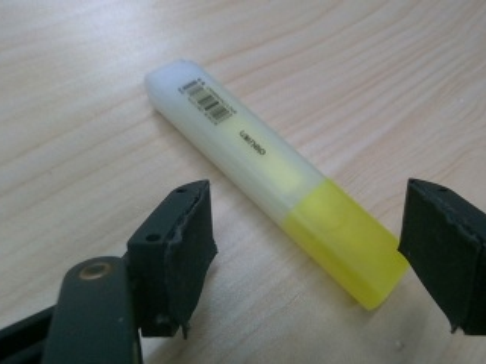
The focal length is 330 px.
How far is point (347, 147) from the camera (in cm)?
14.5
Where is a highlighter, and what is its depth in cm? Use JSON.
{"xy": [274, 178], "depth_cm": 11.4}
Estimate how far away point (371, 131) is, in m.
0.15
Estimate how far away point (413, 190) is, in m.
0.09
